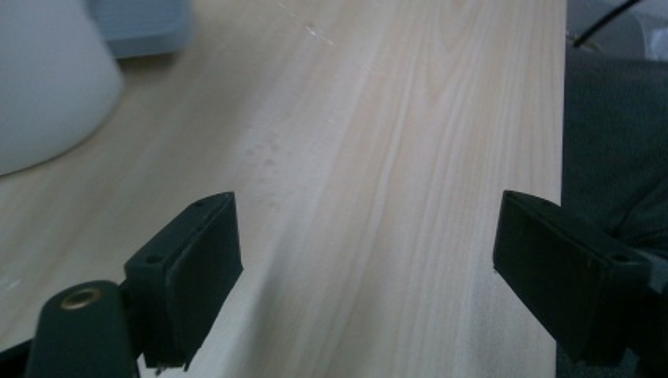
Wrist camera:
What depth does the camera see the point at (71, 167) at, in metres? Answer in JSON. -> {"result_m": 0.144}
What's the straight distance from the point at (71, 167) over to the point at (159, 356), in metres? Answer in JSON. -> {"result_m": 0.118}
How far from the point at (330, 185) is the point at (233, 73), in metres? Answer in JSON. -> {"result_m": 0.079}
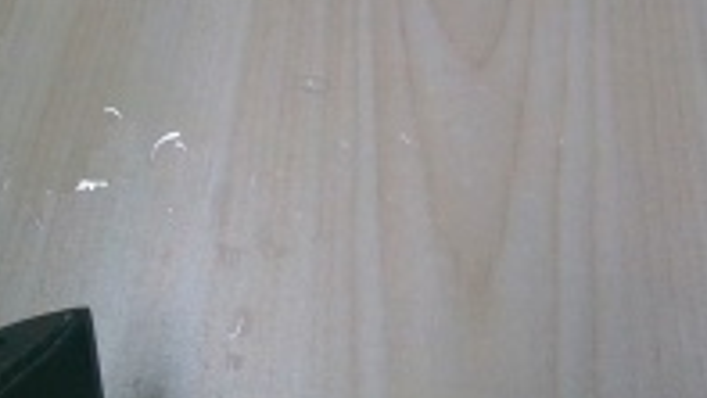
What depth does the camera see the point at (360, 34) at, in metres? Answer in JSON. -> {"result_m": 0.134}
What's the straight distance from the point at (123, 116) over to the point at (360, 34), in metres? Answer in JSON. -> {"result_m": 0.040}
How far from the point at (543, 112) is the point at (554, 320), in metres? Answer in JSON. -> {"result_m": 0.036}
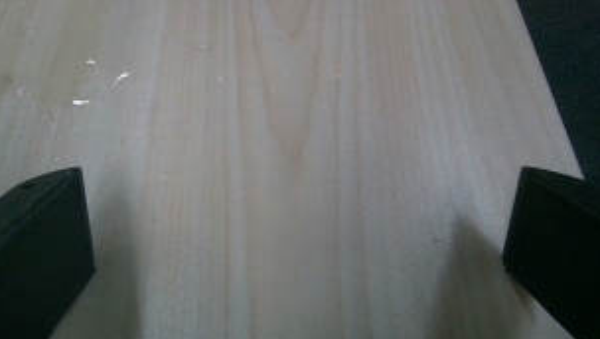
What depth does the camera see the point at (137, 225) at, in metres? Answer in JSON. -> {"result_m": 0.097}
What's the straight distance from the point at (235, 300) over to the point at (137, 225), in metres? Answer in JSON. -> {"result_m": 0.029}
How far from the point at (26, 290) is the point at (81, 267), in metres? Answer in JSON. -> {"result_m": 0.028}
